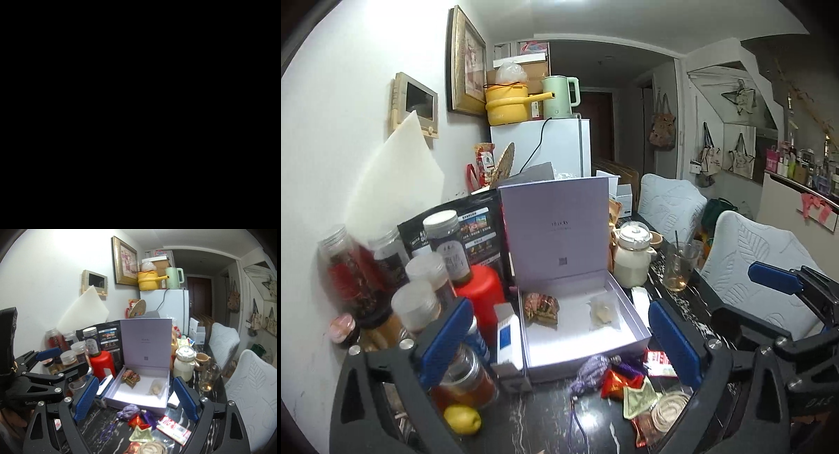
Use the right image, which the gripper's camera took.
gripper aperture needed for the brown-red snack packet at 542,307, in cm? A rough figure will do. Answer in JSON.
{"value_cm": 8}

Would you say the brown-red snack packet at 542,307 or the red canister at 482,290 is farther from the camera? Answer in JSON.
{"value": "brown-red snack packet"}

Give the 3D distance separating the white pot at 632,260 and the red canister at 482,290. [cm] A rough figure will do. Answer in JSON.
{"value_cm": 33}

